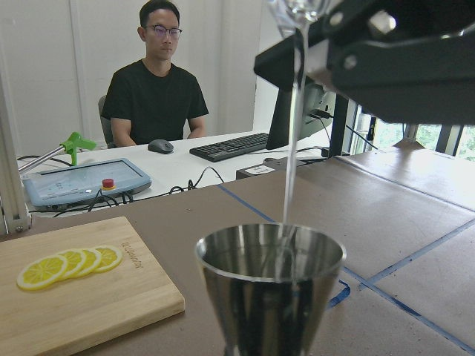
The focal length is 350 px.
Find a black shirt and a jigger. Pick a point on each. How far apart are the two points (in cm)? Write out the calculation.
Black shirt: pixel (159, 104), depth: about 169.7 cm
Jigger: pixel (269, 282), depth: about 18.8 cm
Offset across the image: about 58.9 cm
Depth offset = 169.7 - 18.8 = 150.9 cm
Straight-line distance = sqrt(offset across the image^2 + depth offset^2) = sqrt(58.9^2 + 150.9^2) = 162.0 cm
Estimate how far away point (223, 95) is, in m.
2.574
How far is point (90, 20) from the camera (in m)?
2.202
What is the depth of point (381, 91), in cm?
11.0
